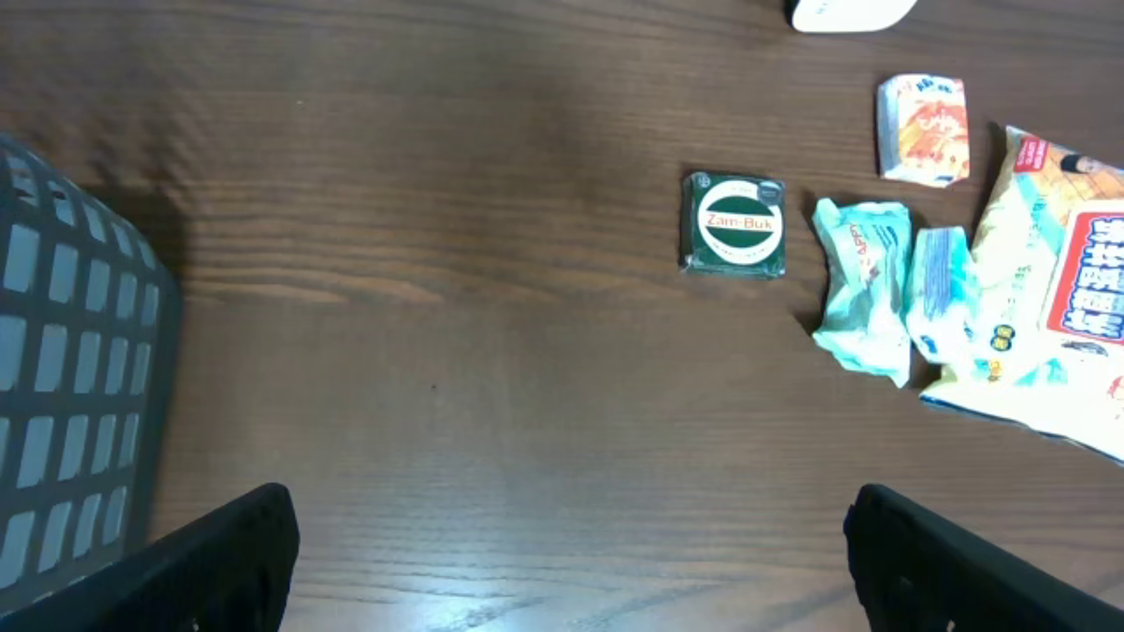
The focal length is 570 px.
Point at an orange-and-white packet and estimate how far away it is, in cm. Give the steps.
Location: (922, 106)
Edges: (923, 74), (923, 185)
Size in pixels = 185 − 74 = 111 px
True size ≈ 8.0 cm
Distance = focal length × true size / size in pixels = 570 × 8.0 / 111 = 41.1 cm
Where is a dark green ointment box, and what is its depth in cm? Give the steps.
Location: (731, 246)
Edges: (684, 223), (784, 227)
Size in pixels = √((784 − 684)² + (227 − 223)²) = 100 px
True size ≈ 6.6 cm
Distance = focal length × true size / size in pixels = 570 × 6.6 / 100 = 37.6 cm
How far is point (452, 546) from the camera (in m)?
0.343
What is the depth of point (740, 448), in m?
0.370
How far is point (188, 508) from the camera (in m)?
0.333
